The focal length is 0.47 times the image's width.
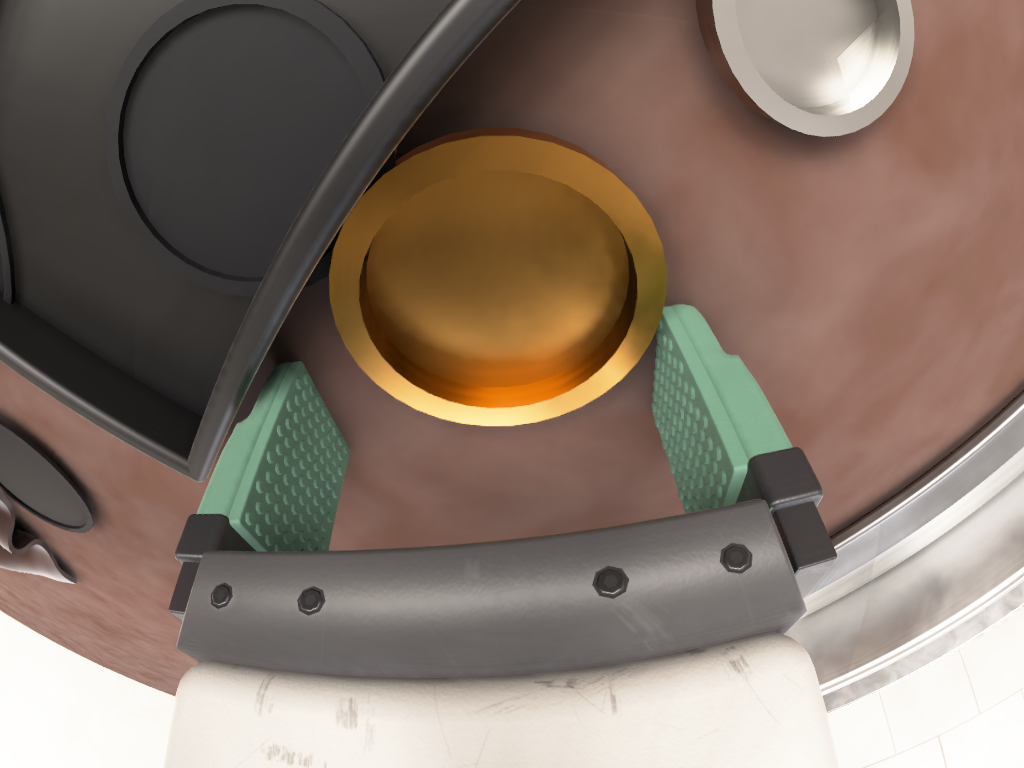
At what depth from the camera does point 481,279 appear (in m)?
0.109

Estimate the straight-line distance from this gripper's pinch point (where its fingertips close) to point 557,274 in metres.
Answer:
0.039

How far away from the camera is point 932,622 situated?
22.7 cm

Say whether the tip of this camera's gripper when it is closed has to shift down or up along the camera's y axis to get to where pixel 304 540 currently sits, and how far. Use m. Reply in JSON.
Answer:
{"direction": "down", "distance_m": 0.038}

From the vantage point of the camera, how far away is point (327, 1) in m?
0.063

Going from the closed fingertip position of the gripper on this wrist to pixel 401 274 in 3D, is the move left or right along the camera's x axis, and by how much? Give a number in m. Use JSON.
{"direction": "left", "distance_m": 0.018}

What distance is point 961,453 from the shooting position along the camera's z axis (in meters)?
0.164

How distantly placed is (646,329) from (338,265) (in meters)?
0.071

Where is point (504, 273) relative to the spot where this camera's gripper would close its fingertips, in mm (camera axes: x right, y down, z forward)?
(6, -26, -23)

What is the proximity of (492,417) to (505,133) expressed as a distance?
0.073 meters

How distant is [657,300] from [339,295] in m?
0.071

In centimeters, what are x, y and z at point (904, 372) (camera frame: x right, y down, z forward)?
(14.3, -0.4, 13.5)

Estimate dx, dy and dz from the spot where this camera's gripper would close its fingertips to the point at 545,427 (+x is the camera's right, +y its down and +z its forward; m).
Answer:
(0.017, 0.012, 0.012)

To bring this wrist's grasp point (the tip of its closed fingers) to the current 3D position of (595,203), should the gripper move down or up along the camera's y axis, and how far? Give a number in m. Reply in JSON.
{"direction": "up", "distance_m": 0.036}

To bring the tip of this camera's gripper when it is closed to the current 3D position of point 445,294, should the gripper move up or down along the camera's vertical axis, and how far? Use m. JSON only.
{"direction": "up", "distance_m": 0.022}

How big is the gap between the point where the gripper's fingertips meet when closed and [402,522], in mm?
77

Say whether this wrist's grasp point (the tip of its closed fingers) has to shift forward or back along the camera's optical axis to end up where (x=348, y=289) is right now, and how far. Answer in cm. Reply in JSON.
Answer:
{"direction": "back", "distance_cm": 3.1}

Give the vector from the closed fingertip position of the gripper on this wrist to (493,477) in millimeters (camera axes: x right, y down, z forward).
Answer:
(1, 30, 27)

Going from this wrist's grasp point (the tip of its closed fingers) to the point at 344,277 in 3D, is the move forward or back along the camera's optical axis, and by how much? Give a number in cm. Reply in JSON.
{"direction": "back", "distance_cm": 3.3}

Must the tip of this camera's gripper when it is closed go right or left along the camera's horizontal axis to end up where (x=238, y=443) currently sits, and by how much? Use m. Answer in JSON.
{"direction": "left", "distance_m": 0.056}
